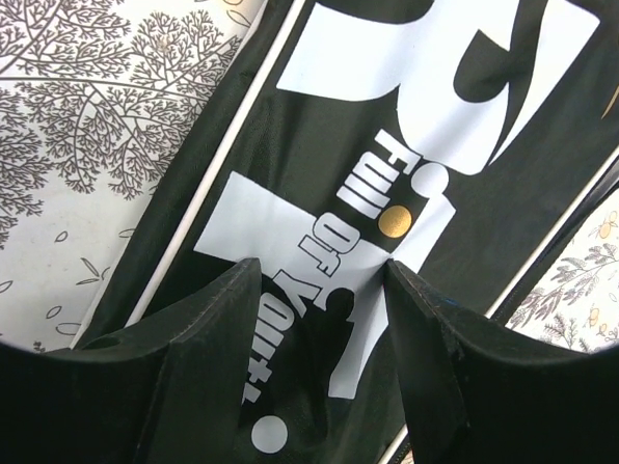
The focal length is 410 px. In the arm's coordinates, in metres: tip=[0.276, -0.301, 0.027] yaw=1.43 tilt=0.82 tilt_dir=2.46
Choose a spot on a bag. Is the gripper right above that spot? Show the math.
Bag: pixel (423, 116)
Where the gripper would land: (320, 267)
Error right in the picture ≈ 0.036 m
Error up in the picture ≈ 0.054 m
Picture right, in the arm's axes = (cos(yaw), sin(yaw)) = (cos(1.43), sin(1.43)) = (0.140, 0.990)
Picture up, in the arm's axes = (-sin(yaw), cos(yaw)) = (-0.990, 0.140)
Move = error right × picture right + error up × picture up = 0.036 × (0.140, 0.990) + 0.054 × (-0.990, 0.140) = (-0.048, 0.043) m
Goal = tip + move = (0.276, -0.301) + (-0.048, 0.043) = (0.228, -0.258) m
Distance to move = √((-0.048)² + 0.043²) = 0.064 m
Lined up (within 0.02 m)? 0.064 ≥ 0.02, so no
